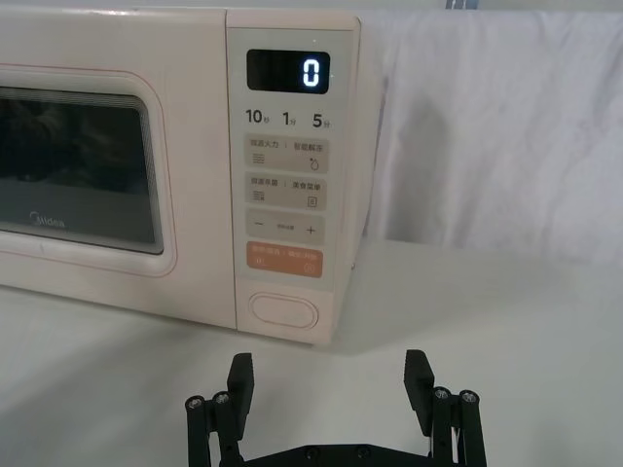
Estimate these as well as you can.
Along the camera's viewing axis, the button at (283,311) is 30.7 cm out.
The orange rectangular key at (283,261) appears at a camera distance of 28.8 cm.
Measured from the camera, the spot at (179,300) is 32.8 cm away.
In terms of distance to the camera, between the spot at (449,150) and the spot at (347,279) the larger belongs to the spot at (449,150).
distance from the spot at (449,150) to the orange rectangular key at (283,261) is roughly 38.2 cm
